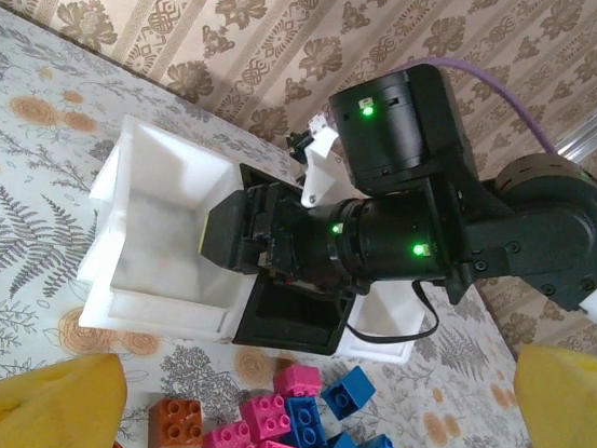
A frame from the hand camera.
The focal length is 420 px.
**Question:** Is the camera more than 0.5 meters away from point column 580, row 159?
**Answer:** yes

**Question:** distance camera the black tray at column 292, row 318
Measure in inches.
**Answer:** The black tray at column 292, row 318 sits about 15.4 inches away.

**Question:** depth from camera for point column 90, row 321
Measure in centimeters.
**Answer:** Looks like 29.1 centimeters.

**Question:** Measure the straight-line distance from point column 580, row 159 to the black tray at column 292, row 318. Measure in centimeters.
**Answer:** I get 76.8 centimeters.

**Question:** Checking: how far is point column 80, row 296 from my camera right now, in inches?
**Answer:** I'd say 13.0 inches.

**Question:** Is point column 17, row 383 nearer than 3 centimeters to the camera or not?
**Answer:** no

